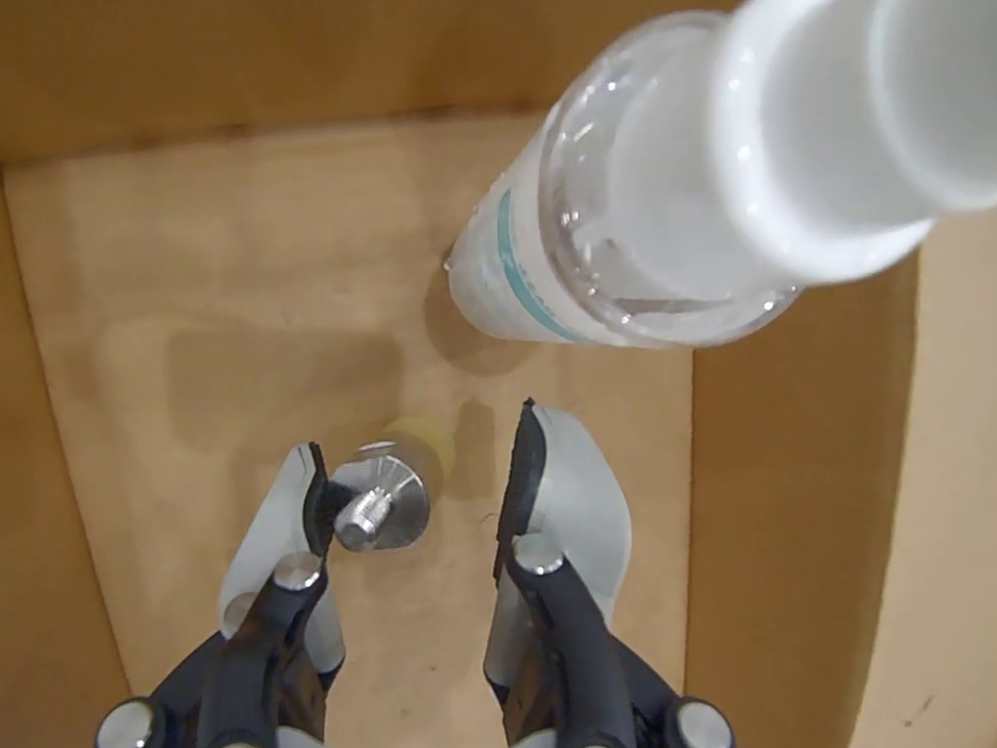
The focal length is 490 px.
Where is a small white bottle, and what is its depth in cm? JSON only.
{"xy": [722, 164], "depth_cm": 3.7}
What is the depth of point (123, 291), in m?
0.138
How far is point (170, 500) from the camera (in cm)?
15.2
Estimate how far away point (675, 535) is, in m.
0.173
